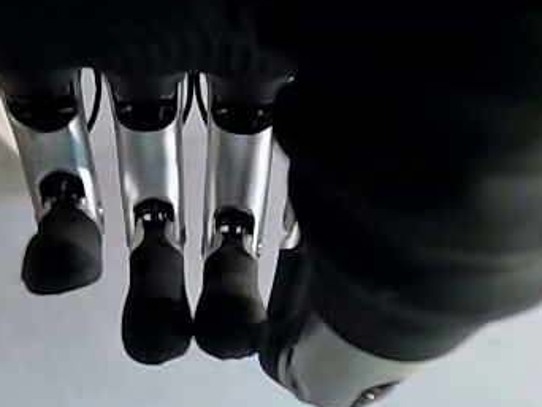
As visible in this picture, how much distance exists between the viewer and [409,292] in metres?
0.07

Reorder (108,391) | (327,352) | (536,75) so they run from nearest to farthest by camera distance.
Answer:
(536,75) → (327,352) → (108,391)

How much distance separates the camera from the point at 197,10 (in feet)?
0.24

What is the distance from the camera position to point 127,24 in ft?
0.26

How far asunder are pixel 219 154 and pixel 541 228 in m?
0.08

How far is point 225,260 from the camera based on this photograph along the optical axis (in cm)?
13.3

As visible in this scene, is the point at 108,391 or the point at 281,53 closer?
the point at 281,53

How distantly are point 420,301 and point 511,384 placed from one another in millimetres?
1426

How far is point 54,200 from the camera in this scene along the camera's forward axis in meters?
0.12

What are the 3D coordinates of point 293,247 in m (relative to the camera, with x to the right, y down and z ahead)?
(0.004, 0.008, 0.087)

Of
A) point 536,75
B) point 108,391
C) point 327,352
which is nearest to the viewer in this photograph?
point 536,75

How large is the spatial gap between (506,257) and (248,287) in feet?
0.23

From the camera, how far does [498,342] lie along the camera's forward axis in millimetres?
1311

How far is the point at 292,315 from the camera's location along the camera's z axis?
9.4 cm

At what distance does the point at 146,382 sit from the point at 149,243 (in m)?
1.14

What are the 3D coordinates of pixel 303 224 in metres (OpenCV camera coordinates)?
(0.005, 0.003, 0.077)

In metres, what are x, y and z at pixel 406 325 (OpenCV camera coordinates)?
(0.021, 0.019, 0.077)

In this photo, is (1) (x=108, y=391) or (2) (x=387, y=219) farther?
(1) (x=108, y=391)

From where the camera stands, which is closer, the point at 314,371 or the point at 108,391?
the point at 314,371

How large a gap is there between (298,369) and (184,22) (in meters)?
0.07

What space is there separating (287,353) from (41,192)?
0.07 metres

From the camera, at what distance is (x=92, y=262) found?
0.13 meters

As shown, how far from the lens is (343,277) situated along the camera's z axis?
0.250 ft
